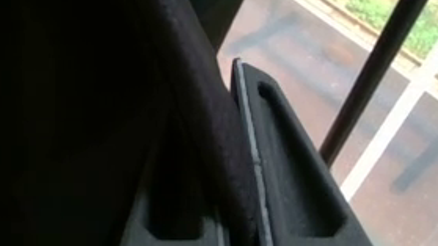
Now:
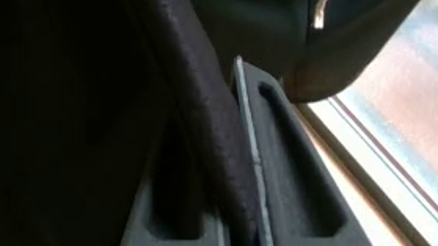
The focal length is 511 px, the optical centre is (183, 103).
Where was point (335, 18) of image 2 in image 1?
hidden
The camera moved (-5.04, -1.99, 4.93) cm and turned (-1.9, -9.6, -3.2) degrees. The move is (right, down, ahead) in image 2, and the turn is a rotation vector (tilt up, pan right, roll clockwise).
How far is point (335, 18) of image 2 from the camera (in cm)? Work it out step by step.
In image 1: hidden, so can't triangulate
Depth ~ 47.4 cm
